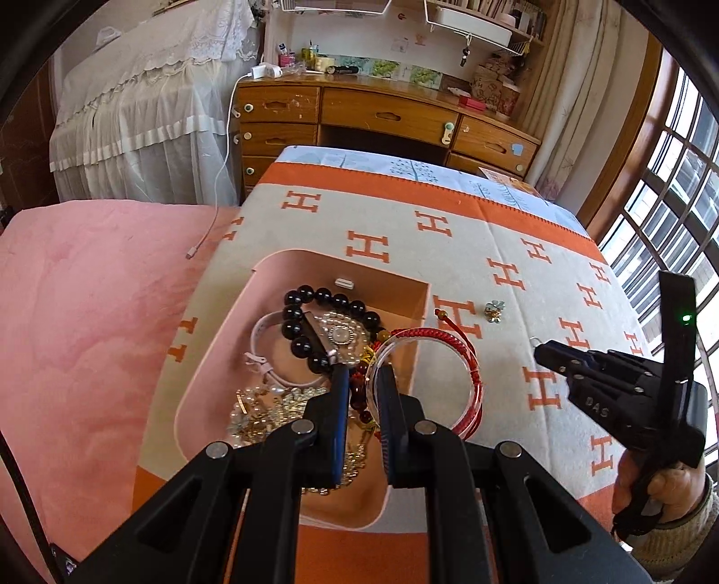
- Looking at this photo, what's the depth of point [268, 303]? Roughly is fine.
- Around 22 centimeters.
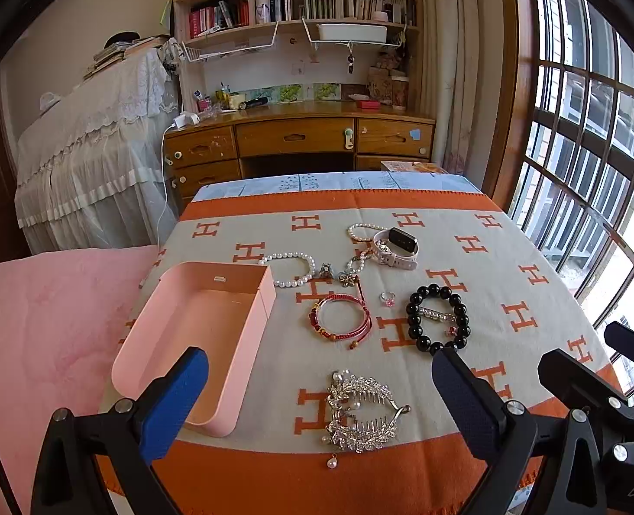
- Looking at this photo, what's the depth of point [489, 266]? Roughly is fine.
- Around 34 centimeters.
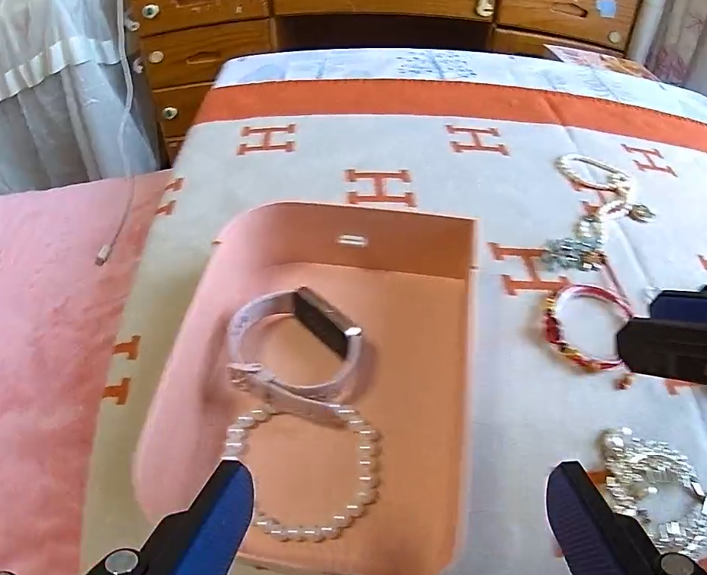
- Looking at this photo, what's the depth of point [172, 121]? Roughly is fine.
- Around 114 centimeters.
